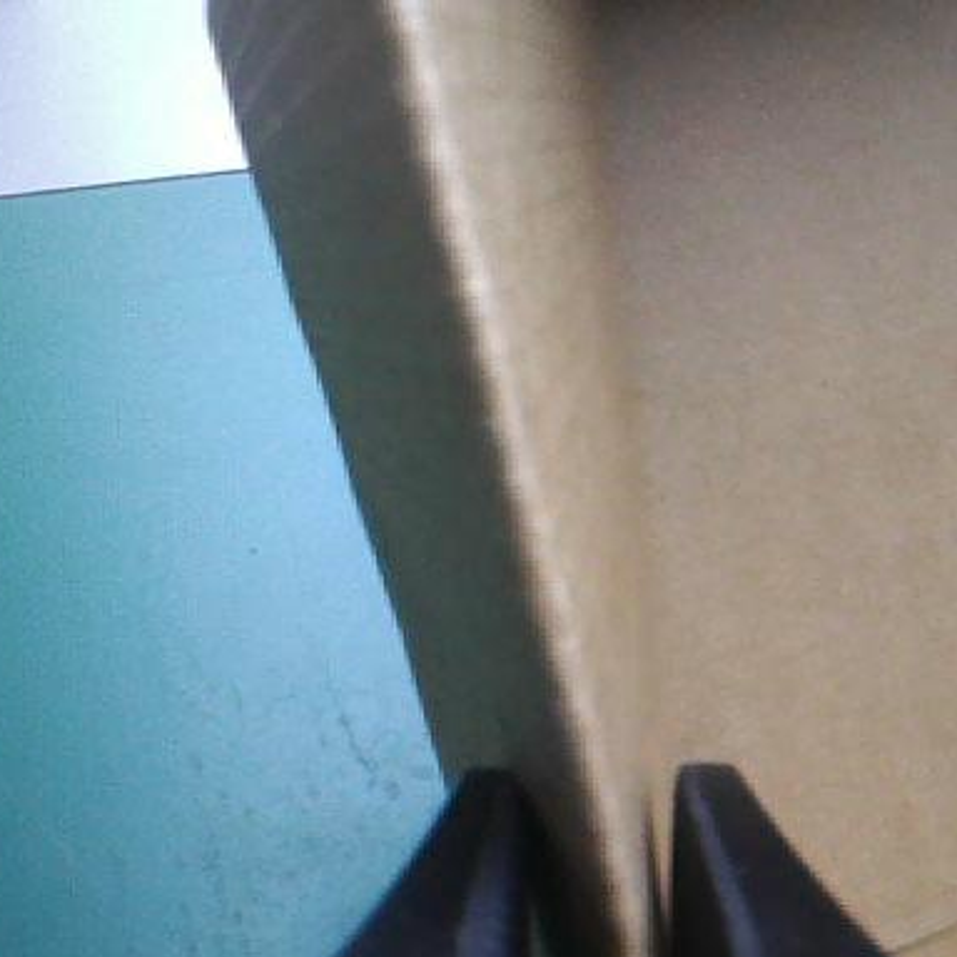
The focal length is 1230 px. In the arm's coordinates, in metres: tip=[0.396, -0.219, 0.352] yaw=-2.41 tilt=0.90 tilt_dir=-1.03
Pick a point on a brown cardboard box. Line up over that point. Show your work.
Brown cardboard box: pixel (868, 399)
Spot straight below the gripper: (607, 860)
Offset right in the picture ≈ 0.050 m
Offset up in the picture ≈ 0.080 m
Picture right, in the arm's axes = (cos(yaw), sin(yaw)) = (cos(-2.41), sin(-2.41)) = (-0.744, -0.668)
Picture up, in the arm's axes = (-sin(yaw), cos(yaw)) = (0.668, -0.744)
Move = offset right × picture right + offset up × picture up = 0.050 × (-0.744, -0.668) + 0.080 × (0.668, -0.744) = (0.016, -0.093) m
New position = tip + move = (0.396, -0.219) + (0.016, -0.093) = (0.412, -0.312) m
Length of the move = √(0.016² + (-0.093)²) = 0.094 m
Lined up before moving (within 0.02 m)? 0.094 ≥ 0.02, so no
